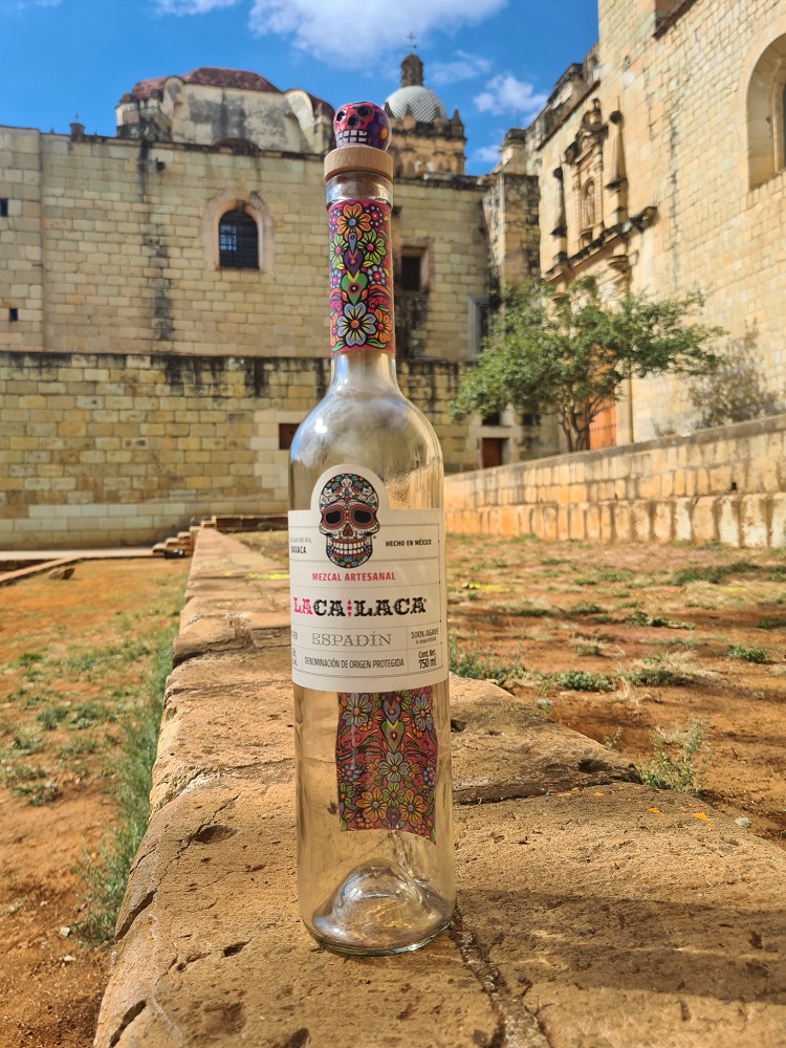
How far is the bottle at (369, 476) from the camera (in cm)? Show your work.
Edges: (352, 103), (380, 952)
Actual span ~ 39.0 cm
Span in pixels = sqrt((380 - 352)**2 + (952 - 103)**2) = 849 px
Focal length ~ 790 px
Depth = focal length * actual span / span in pixels = 790 * 39.0 / 849 = 36.3 cm
